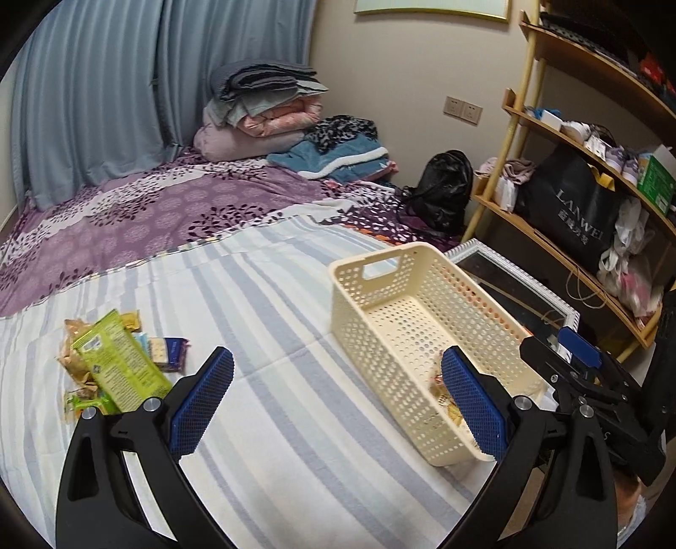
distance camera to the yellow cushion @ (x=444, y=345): No yellow cushion visible.
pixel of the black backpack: (x=444, y=190)
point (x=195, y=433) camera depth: 6.9 centimeters.
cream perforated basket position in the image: (x=368, y=296)
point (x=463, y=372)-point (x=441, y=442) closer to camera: Point (x=463, y=372).
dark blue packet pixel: (x=171, y=353)
